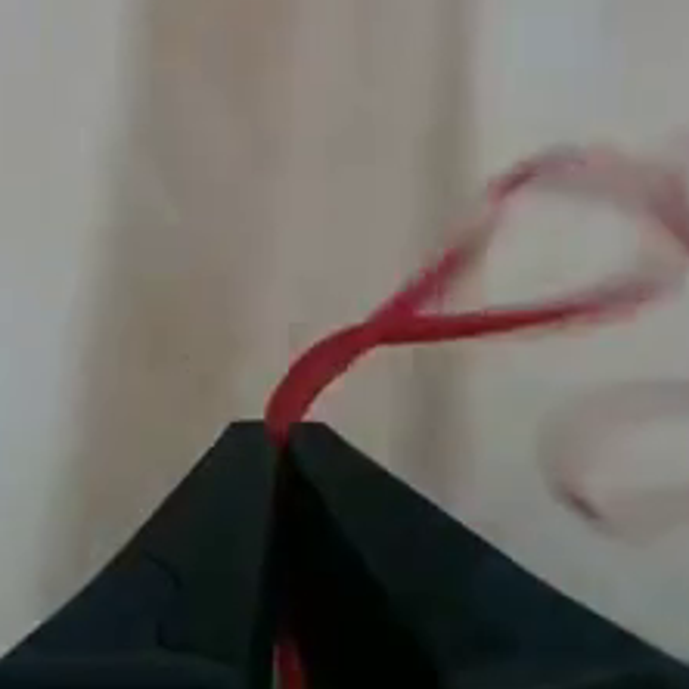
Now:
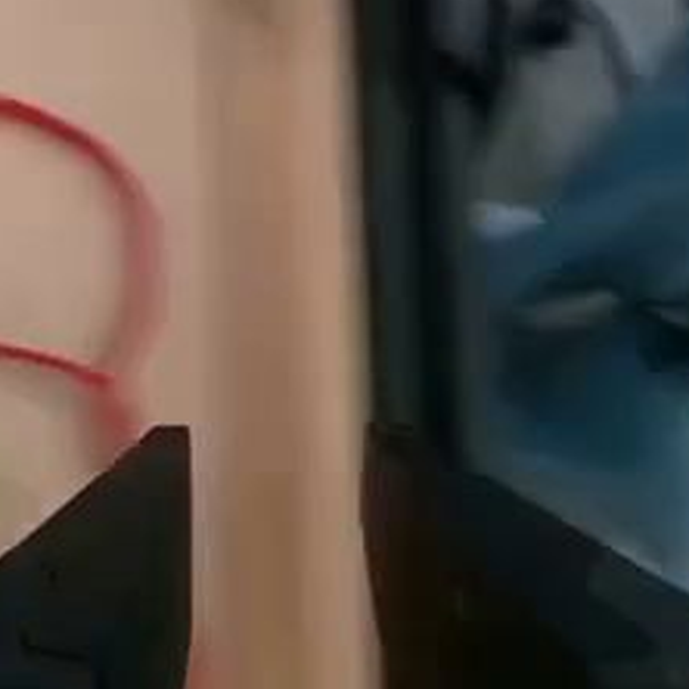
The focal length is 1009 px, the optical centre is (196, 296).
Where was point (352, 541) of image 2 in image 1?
out of view
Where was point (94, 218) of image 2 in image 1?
out of view
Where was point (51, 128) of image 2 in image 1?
out of view
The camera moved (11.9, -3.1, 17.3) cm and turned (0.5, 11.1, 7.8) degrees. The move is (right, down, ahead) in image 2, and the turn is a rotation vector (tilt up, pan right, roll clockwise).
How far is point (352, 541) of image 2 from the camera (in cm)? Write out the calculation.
In image 1: out of view, so can't triangulate
Estimated depth: about 14.7 cm
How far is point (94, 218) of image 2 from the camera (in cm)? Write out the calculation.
In image 1: out of view, so can't triangulate
Estimated depth: about 14.7 cm
